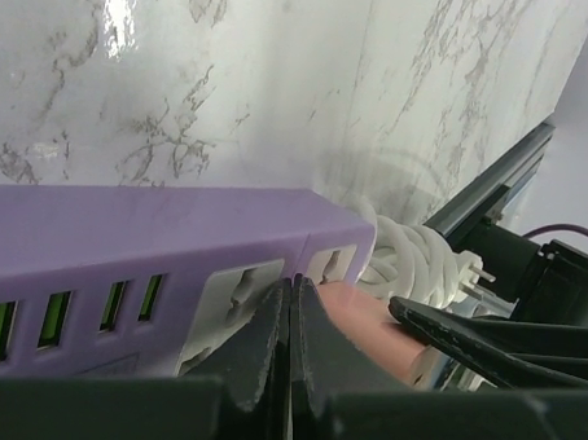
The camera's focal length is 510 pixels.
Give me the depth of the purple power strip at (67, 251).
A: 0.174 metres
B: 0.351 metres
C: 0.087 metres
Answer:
C
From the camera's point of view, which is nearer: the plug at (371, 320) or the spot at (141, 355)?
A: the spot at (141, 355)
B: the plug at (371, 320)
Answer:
A
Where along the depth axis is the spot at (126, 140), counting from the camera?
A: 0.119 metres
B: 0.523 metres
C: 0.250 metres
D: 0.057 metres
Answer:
A
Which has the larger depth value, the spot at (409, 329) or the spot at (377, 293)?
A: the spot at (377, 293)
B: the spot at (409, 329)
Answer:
A
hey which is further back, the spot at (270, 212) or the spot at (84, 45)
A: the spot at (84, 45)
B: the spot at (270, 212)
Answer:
B
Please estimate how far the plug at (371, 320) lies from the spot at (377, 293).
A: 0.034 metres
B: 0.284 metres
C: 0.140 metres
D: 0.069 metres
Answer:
D
